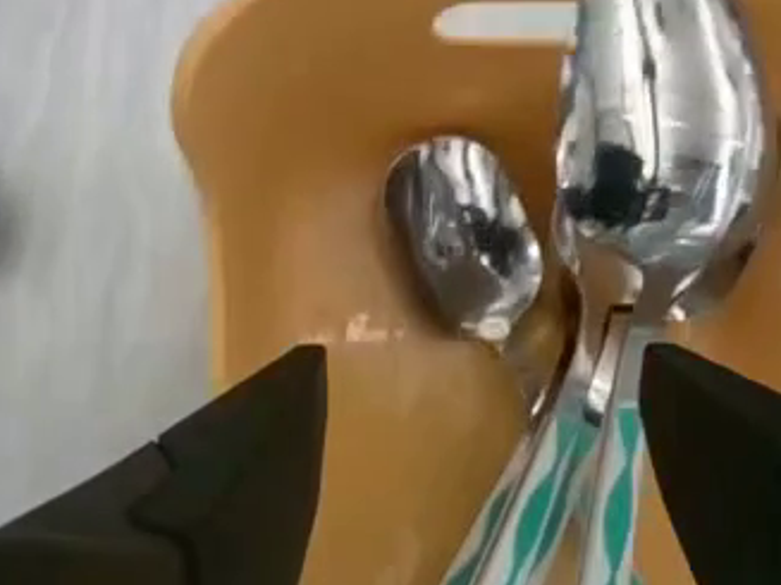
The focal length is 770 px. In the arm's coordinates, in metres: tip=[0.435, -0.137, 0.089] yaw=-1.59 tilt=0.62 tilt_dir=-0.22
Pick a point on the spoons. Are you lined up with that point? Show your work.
Spoons: at (655, 130)
Spot straight below the gripper: (401, 399)
Offset right in the image ~ 0.034 m
Offset up in the image ~ 0.042 m
Image right, in the arm's axes = (cos(yaw), sin(yaw)) = (cos(-1.59), sin(-1.59)) = (-0.019, -1.000)
Image up, in the arm's axes = (-sin(yaw), cos(yaw)) = (1.000, -0.019)
Move = offset right * image right + offset up * image up = 0.034 * (-0.019, -1.000) + 0.042 * (1.000, -0.019) = (0.041, -0.035) m
New position = tip + move = (0.435, -0.137) + (0.041, -0.035) = (0.476, -0.172) m
Distance to move = sqrt(0.041**2 + (-0.035)**2) = 0.054 m
Lined up (within 0.02 m)? 0.054 >= 0.02, so no
